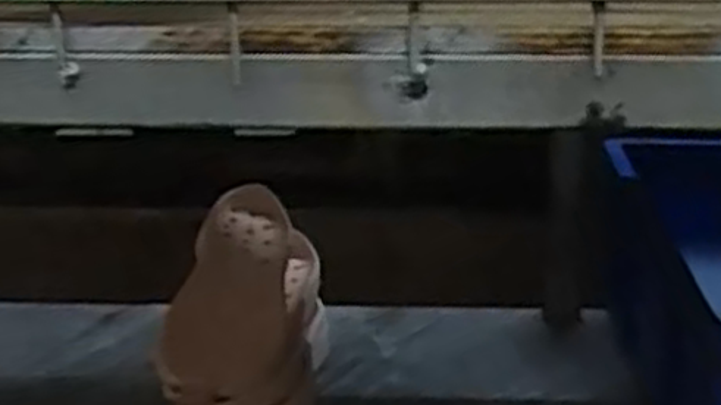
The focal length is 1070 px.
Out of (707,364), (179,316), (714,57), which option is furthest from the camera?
(179,316)

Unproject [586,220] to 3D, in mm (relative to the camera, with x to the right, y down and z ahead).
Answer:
(234, 19, 1102)

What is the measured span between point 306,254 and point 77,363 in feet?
0.789

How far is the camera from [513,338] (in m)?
1.059

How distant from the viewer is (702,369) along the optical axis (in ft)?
2.263

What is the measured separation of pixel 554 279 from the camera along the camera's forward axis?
1114 mm

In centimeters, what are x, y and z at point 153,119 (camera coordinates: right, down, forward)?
(-8.0, -3.2, 41.7)

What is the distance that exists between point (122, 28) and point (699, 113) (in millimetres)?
221

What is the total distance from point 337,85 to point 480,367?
63.5 centimetres

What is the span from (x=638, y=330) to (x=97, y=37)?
30.16 inches

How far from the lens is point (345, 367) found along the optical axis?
1015mm

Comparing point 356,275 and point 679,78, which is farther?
point 356,275

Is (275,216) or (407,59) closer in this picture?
(407,59)

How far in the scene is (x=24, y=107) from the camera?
16.46 inches

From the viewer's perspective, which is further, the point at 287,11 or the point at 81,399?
the point at 81,399

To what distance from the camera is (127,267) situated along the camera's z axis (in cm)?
192.9

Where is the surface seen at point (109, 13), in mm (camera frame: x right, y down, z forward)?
(-95, -72, 408)

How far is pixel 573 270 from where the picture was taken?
1.105 m

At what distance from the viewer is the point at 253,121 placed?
41.1 cm

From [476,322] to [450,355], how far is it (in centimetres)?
9.8

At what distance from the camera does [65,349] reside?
1066 millimetres

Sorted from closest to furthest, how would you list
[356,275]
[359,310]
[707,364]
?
[707,364] < [359,310] < [356,275]
